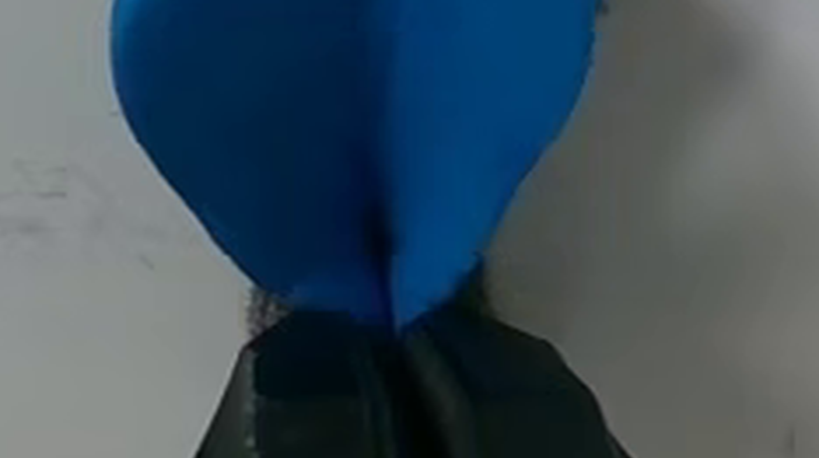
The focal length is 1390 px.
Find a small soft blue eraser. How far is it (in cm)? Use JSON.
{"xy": [355, 78], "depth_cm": 8.0}
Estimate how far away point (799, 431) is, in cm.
11.4
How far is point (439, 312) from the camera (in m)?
0.088
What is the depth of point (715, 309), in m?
0.107
